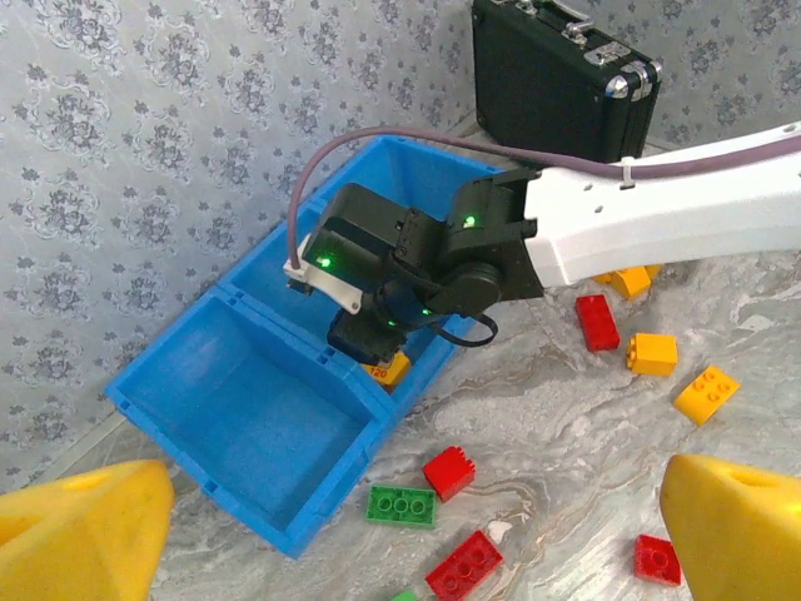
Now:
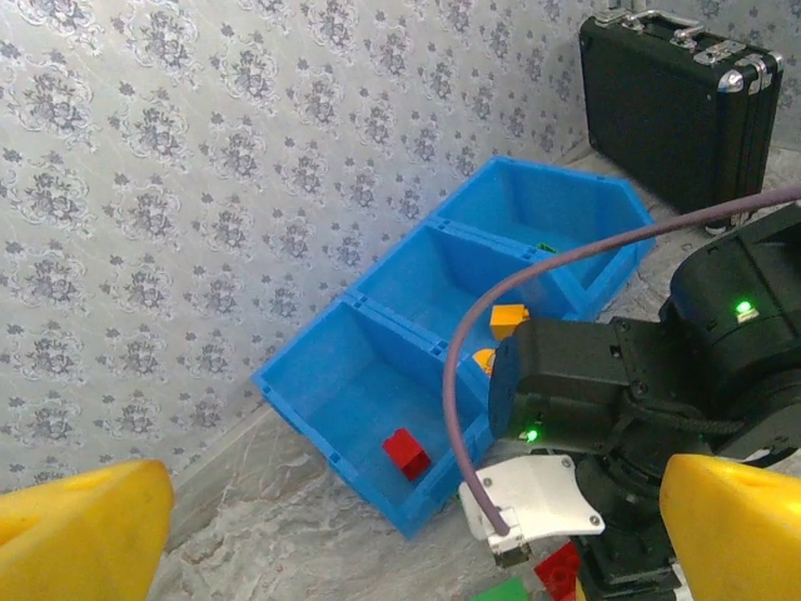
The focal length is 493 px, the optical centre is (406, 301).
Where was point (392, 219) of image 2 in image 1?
[270, 197]
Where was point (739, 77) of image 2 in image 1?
[624, 83]
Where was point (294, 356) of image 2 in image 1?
[158, 361]
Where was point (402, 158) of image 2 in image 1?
[280, 129]
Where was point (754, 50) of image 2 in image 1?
[637, 57]
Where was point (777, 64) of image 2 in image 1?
[657, 74]
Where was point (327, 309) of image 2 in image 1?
[196, 304]
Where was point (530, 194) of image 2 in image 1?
[418, 176]
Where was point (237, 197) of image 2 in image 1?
[73, 173]
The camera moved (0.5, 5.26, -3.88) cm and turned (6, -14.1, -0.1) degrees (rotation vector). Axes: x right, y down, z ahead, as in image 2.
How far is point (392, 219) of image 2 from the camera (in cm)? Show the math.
In image 1: (270, 197)
Lens distortion: small
Without the rotation = (270, 197) rotated by (-6, 14.1, 0.1) degrees = (396, 253)
Disparity in y = 253 - 219 = 34 px
Pixels from centre = 253 - 301 = -48 px
Depth = (focal length * move down - pixels from centre * move ahead) / disparity = (493 * 5.26 - (-48) * (-3.88)) / 34 = (2593.18 - 186.24) / 34 = 2406.94 / 34 = 70.8 cm
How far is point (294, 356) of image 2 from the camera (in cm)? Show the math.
In image 1: (158, 361)
Lens distortion: small
Without the rotation = (158, 361) rotated by (-6, 14.1, 0.1) degrees = (293, 407)
Disparity in y = 407 - 356 = 51 px
Pixels from centre = 407 - 301 = 106 px
Depth = (focal length * move down - pixels from centre * move ahead) / disparity = (493 * 5.26 - 106 * (-3.88)) / 51 = (2593.18 - (-411.28)) / 51 = 3004.46 / 51 = 58.9 cm
